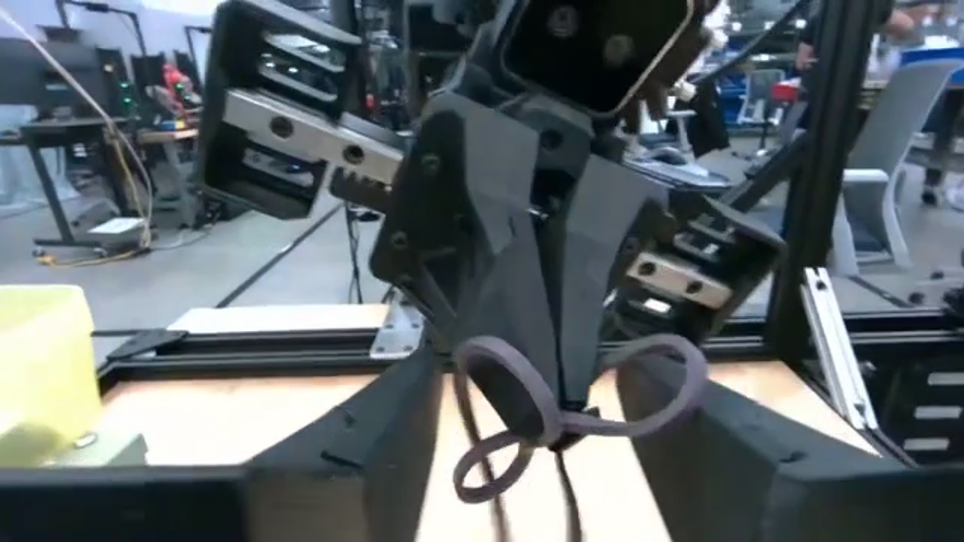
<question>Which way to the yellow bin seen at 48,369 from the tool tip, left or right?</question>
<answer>Left.</answer>
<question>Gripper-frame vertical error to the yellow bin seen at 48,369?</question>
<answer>Down 57 mm.</answer>
